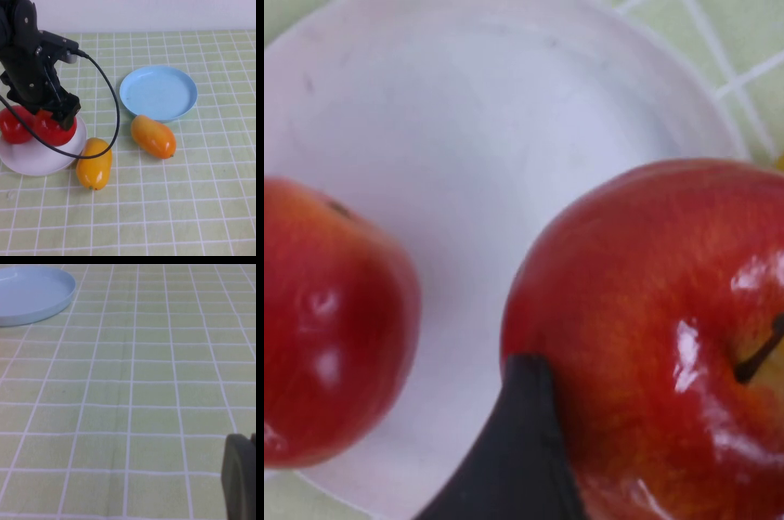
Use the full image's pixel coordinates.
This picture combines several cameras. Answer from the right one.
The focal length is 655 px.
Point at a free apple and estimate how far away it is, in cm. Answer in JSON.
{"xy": [268, 319], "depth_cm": 15.7}
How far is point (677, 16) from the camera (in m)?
0.213
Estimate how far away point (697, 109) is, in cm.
20.1
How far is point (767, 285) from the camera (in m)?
0.100
